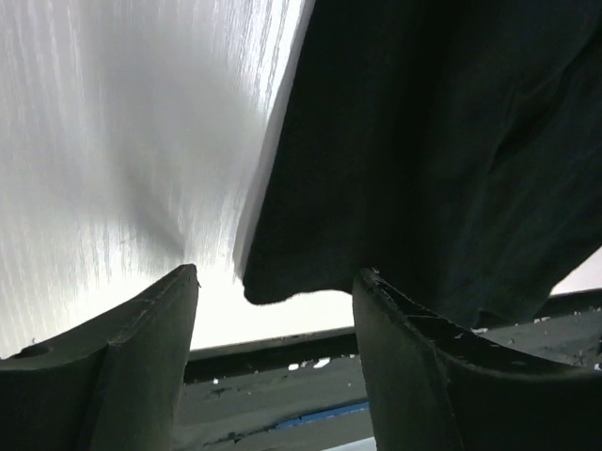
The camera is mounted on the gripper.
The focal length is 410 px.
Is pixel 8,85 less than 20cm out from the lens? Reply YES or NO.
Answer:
YES.
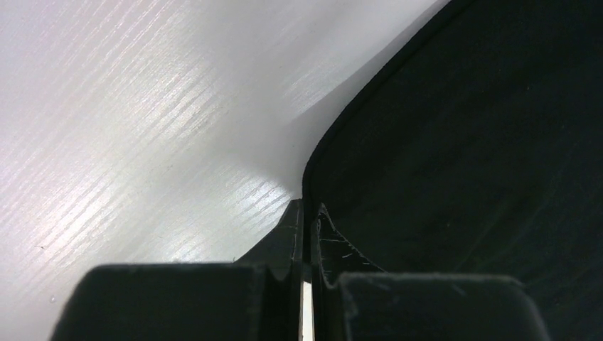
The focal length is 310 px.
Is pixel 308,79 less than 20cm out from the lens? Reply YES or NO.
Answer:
YES.
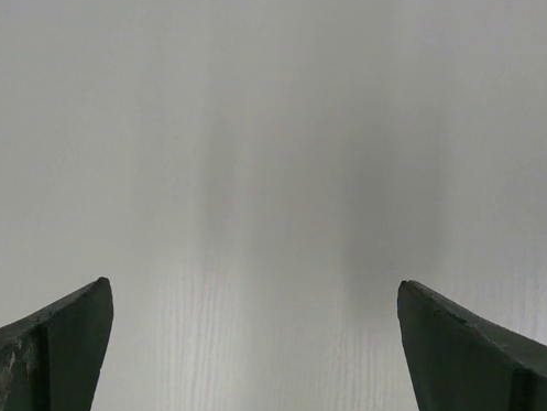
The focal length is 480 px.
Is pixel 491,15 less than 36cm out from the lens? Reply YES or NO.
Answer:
YES.
